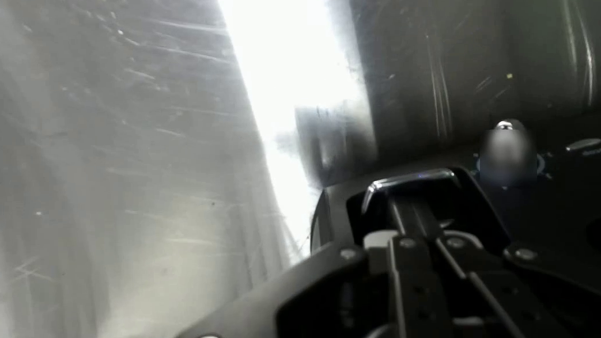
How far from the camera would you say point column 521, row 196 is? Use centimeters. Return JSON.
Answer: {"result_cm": 16.2}
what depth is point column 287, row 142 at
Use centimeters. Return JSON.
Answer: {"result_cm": 22.0}
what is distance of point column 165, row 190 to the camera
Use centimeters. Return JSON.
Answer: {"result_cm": 23.0}
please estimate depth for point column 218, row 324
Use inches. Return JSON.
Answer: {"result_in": 3.7}
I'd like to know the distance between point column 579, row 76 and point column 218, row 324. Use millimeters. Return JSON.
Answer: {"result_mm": 211}
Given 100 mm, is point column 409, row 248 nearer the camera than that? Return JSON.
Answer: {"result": false}
